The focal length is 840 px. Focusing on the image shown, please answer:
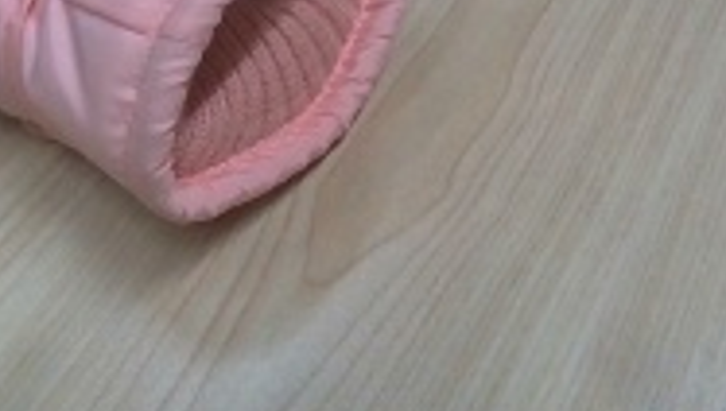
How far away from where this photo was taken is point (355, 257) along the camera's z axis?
0.151m

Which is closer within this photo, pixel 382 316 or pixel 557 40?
pixel 382 316

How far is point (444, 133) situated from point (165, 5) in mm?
64

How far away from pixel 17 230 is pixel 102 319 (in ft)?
0.098

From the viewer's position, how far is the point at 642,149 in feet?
0.554

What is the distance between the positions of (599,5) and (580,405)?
0.103 metres

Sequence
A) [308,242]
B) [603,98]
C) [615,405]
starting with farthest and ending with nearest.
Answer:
[603,98] > [308,242] > [615,405]

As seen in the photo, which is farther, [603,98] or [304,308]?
[603,98]

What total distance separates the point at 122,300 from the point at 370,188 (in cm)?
5.1

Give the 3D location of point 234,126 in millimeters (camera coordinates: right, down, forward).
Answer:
(-24, -15, 154)

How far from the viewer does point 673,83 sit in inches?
7.13

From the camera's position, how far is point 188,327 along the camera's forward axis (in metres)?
0.141

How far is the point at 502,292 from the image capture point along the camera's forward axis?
0.478 feet

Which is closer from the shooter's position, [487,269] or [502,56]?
[487,269]

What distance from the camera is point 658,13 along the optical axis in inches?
7.76

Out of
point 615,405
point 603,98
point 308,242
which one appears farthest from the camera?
point 603,98

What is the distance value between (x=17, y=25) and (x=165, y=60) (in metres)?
0.037

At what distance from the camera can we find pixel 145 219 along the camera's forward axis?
15.8 centimetres

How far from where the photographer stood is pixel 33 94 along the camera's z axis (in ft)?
0.481

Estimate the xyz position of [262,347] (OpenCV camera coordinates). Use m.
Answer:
(-0.017, 0.024, 0.138)

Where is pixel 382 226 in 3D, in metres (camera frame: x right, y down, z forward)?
(0.003, 0.004, 0.156)

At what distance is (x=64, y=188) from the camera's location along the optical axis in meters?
0.163
